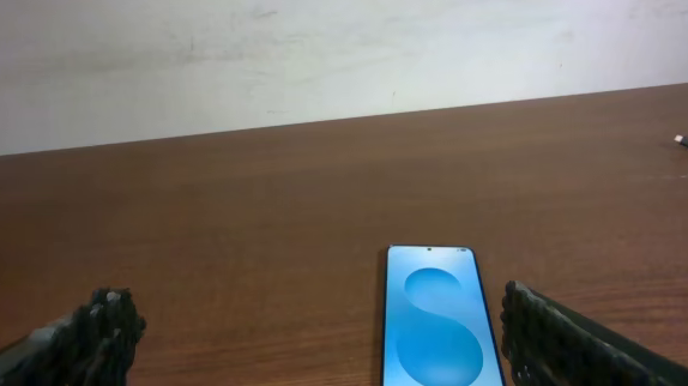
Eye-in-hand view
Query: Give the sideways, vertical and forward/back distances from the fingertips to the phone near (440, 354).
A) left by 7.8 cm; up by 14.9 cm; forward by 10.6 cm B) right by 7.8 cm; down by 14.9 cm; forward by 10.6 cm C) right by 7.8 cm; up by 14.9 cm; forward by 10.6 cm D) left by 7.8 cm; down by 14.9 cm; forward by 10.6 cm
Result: B) right by 7.8 cm; down by 14.9 cm; forward by 10.6 cm
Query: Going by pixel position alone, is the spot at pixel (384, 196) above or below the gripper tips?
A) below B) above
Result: B) above
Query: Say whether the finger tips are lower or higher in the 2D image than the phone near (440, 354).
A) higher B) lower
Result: A) higher
